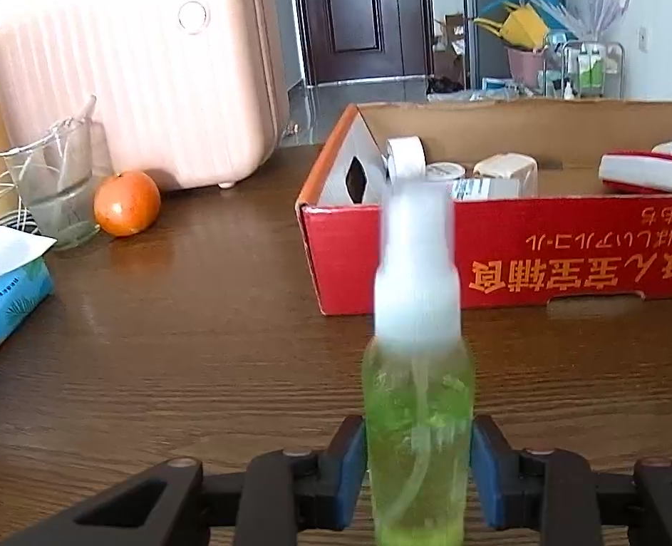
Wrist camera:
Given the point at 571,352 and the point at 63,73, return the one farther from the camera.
the point at 63,73
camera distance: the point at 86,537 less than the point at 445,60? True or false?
true
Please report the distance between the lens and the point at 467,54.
approx. 9.5 ft
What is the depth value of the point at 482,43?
approx. 9.0 ft
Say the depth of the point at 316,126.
approx. 11.7 ft
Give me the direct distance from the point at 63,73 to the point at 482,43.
approx. 9.0 ft
